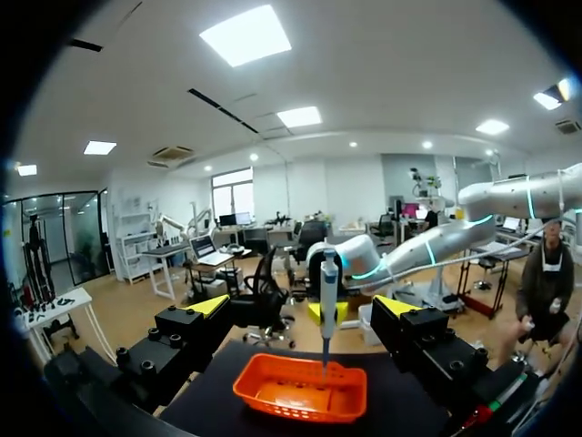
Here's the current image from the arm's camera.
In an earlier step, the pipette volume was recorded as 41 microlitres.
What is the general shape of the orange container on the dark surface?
The orange container is roughly rectangular with rounded corners.
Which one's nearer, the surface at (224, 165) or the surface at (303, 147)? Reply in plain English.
Closer: the surface at (303, 147)
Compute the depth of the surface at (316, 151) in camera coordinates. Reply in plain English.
I'd estimate 4.50 metres.
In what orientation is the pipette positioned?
The pipette is upright, with its tip pointing downward.
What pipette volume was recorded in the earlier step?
41 microlitres
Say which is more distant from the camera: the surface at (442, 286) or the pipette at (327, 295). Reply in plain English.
The surface at (442, 286) sits farther back.
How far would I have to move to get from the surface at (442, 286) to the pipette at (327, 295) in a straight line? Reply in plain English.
~2.35 metres
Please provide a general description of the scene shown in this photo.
The photo shows a bright indoor workspace with desks, office chairs, computers and a white robotic arm extending in from the right. In the foreground, two black gripper jaws with yellow parts frame a pipette and an orange basket on a dark surface. A person is seated at the right side of the room.
